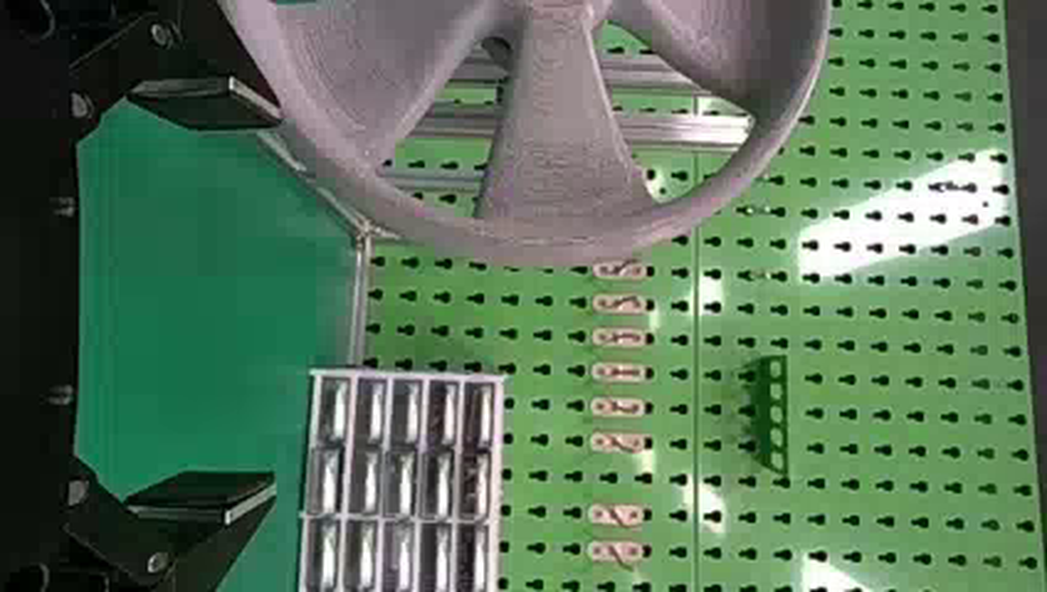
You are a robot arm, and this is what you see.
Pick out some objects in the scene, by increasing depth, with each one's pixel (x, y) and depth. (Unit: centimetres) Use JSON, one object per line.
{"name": "gray plastic wheel", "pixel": [349, 77], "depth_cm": 24.9}
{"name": "green perforated board", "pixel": [821, 386], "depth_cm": 77.4}

